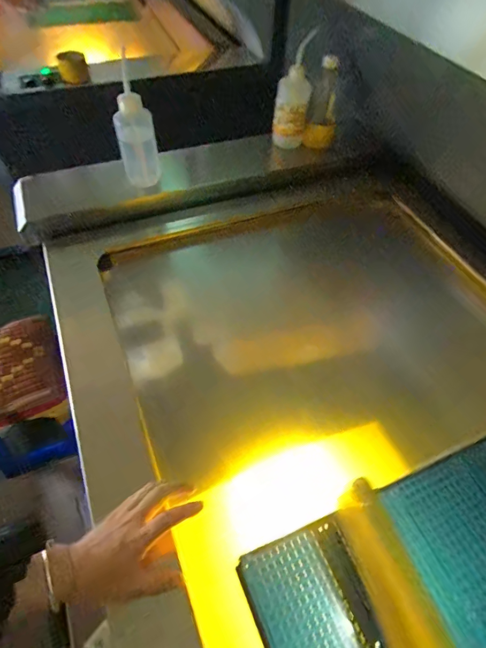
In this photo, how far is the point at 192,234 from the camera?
91.4 cm

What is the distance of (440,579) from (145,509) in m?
0.376

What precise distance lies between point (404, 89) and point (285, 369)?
770 millimetres

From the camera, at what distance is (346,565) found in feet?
1.642

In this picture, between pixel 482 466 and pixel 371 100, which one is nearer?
pixel 482 466

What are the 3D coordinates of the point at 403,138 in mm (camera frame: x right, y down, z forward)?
(445, -513, 1098)

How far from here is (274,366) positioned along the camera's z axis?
1.058 metres

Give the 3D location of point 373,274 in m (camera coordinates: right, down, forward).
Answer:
(0.344, -0.129, 1.043)

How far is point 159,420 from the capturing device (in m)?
1.047

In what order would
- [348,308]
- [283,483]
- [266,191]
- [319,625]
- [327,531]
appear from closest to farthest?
[319,625]
[327,531]
[283,483]
[266,191]
[348,308]

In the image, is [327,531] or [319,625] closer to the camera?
[319,625]

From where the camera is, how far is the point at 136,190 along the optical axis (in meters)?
0.893

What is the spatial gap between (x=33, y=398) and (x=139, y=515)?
83.7 centimetres

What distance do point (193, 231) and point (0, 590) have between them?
71.8 centimetres

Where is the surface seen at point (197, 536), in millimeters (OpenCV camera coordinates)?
(-91, 429, 800)

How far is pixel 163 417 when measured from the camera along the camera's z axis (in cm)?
104.1

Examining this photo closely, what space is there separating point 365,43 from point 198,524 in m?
1.108

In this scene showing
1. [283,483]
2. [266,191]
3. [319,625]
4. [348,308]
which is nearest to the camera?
[319,625]

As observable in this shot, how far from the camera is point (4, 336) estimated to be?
3.790 ft

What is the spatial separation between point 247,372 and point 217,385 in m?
0.086

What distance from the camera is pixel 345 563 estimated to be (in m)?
0.502

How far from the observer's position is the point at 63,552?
1.422ft

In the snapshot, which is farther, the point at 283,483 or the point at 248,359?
the point at 248,359
